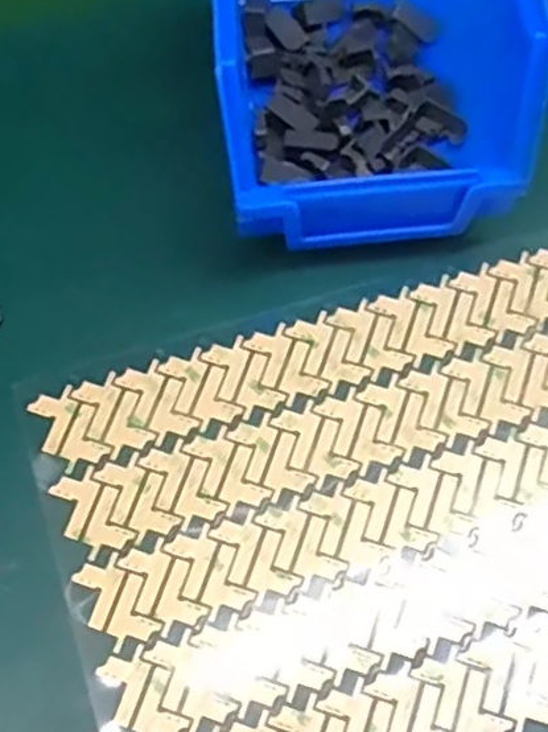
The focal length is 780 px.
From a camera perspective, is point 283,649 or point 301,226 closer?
point 283,649

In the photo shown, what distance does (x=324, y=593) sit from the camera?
262 mm

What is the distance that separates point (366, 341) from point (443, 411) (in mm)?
40

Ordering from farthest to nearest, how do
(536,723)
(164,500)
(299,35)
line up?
1. (299,35)
2. (164,500)
3. (536,723)

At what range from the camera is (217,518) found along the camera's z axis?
27.5cm

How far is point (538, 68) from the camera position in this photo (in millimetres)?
274

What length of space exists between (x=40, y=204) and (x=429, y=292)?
0.162 meters

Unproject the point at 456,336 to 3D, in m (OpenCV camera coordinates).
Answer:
(0.069, -0.010, 0.306)

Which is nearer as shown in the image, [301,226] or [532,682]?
[532,682]

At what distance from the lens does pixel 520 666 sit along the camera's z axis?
9.74 inches

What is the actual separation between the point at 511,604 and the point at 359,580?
0.173ft

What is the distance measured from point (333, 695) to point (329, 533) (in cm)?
5.7

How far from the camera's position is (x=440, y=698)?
0.243m

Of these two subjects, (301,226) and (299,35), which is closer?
(301,226)

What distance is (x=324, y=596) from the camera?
0.262 metres

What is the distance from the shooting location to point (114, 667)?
25.1cm

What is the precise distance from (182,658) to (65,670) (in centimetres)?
4.1

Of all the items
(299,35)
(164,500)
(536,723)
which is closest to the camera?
(536,723)

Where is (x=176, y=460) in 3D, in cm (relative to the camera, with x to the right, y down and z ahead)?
(-3.6, 3.5, 28.6)

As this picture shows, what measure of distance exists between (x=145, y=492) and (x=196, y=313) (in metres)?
0.076

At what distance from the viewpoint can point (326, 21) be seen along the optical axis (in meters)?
0.361

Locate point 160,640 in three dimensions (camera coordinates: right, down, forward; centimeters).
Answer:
(-3.9, 9.4, 25.4)

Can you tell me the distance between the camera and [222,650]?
252 millimetres
